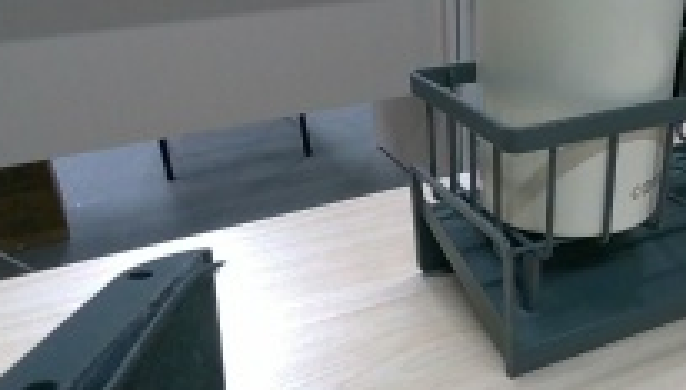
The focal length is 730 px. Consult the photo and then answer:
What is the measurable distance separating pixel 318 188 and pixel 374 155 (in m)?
0.294

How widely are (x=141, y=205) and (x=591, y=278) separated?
187.5cm

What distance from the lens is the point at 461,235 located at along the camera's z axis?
32.7cm

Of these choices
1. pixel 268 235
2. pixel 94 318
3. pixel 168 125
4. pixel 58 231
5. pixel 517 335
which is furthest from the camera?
pixel 58 231

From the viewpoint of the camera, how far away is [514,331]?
0.915 feet

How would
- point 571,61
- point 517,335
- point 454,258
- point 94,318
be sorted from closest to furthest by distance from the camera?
point 94,318 < point 571,61 < point 517,335 < point 454,258

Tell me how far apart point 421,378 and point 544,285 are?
0.067 meters

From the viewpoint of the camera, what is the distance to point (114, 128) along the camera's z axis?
60.01 inches

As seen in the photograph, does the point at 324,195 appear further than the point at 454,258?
Yes

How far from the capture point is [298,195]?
204.0 centimetres

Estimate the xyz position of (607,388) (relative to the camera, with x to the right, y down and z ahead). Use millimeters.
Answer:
(104, 76, 270)

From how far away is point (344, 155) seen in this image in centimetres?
229.6

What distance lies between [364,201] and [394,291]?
11.0 centimetres

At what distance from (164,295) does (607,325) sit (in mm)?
242

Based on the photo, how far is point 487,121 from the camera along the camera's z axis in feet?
0.837

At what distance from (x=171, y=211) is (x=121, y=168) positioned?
0.407 meters

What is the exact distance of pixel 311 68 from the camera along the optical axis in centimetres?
161.6

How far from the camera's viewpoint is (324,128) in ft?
8.287

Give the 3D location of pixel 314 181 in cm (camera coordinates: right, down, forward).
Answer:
(-7.5, -3.6, 211.3)

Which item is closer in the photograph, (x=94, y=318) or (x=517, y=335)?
(x=94, y=318)

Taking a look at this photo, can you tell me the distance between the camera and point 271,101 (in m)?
1.612

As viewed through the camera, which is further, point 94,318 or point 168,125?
point 168,125

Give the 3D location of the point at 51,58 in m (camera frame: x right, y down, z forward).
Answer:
(-0.532, -0.250, 1.438)
